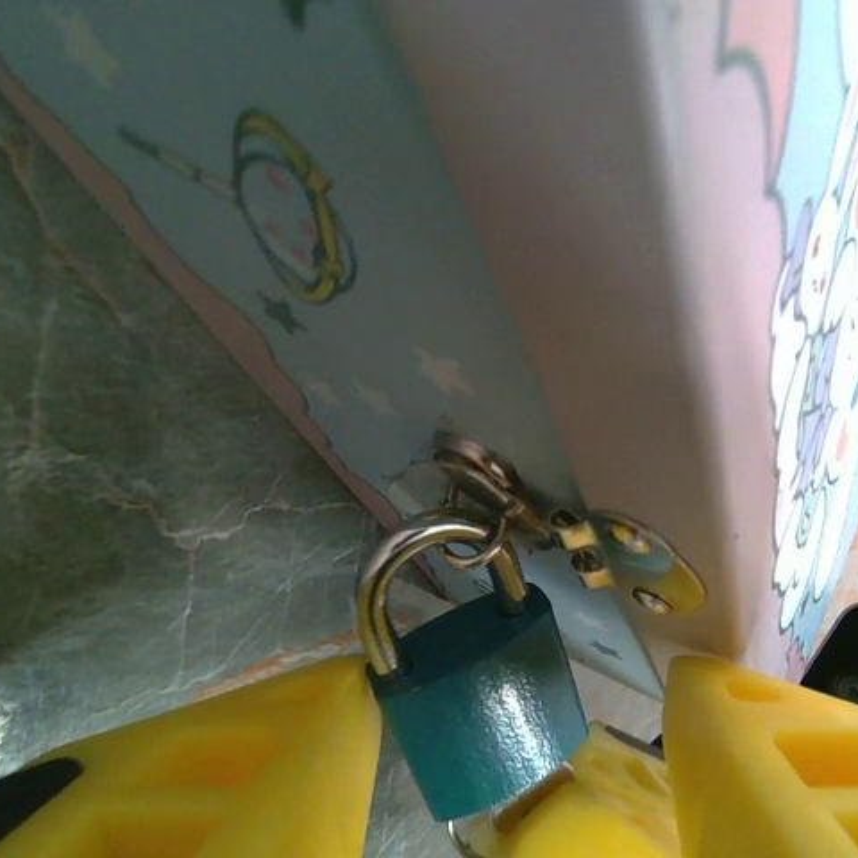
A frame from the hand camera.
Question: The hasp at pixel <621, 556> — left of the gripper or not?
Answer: No

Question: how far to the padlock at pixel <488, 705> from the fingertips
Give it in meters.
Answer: roughly 0.007 m

